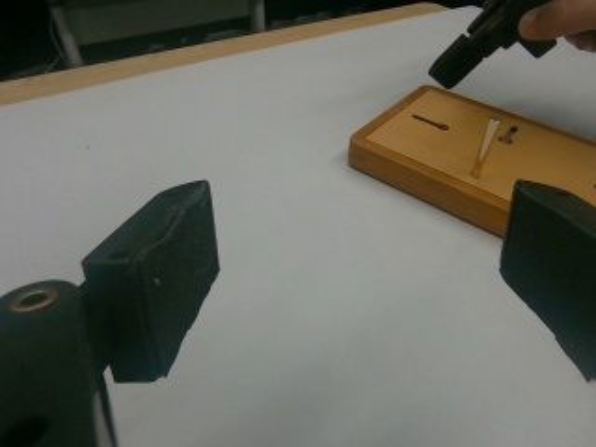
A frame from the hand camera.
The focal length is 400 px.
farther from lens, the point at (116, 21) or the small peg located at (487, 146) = point at (116, 21)
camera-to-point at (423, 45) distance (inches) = 18.9
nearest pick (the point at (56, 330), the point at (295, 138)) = point at (56, 330)
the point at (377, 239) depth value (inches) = 9.2
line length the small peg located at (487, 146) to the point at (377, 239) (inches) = 3.8
